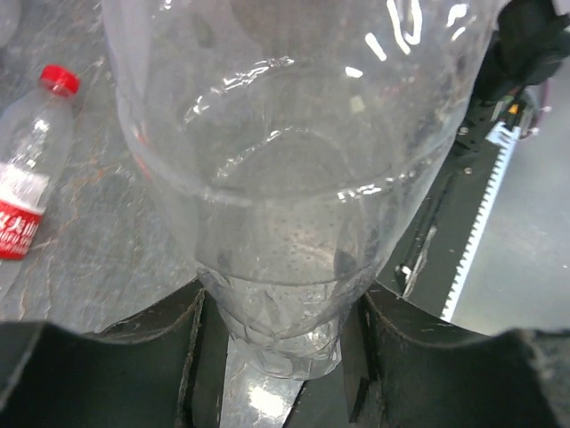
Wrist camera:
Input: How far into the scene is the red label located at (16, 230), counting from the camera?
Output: Approximately 29.7 cm.
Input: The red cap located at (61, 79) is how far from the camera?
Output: It's about 33.2 cm away.
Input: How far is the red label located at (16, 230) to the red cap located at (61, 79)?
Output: roughly 14.8 cm
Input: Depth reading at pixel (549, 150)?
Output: It's about 49.6 cm away.
